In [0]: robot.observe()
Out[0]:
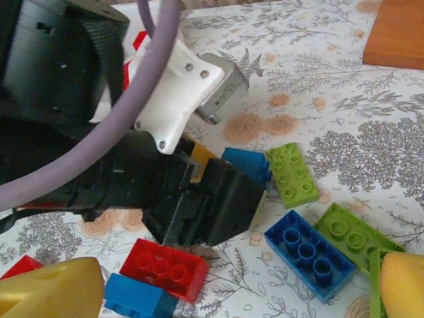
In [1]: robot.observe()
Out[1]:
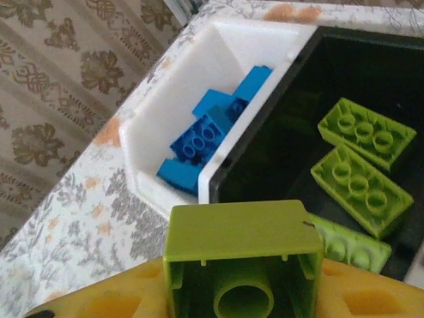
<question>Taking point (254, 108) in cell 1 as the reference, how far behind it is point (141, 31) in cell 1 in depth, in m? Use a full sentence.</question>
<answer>With point (254, 108) in cell 1 set to zero depth, point (141, 31) in cell 1 sits at 0.308 metres.</answer>
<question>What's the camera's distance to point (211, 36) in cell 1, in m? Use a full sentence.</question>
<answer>Point (211, 36) in cell 1 is at a depth of 0.314 metres.</answer>
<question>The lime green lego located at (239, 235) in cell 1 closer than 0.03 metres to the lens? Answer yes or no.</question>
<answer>no</answer>
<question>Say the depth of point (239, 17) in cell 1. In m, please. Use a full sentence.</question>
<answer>Seen from the camera, point (239, 17) in cell 1 lies at a depth of 0.437 metres.</answer>
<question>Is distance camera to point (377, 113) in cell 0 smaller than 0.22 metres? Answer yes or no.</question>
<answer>no</answer>
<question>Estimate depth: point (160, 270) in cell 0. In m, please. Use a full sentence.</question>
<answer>Point (160, 270) in cell 0 sits 0.274 metres from the camera.</answer>
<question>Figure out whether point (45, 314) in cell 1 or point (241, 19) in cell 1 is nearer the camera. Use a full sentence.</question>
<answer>For point (241, 19) in cell 1 versus point (45, 314) in cell 1, closer to the camera is point (45, 314) in cell 1.</answer>
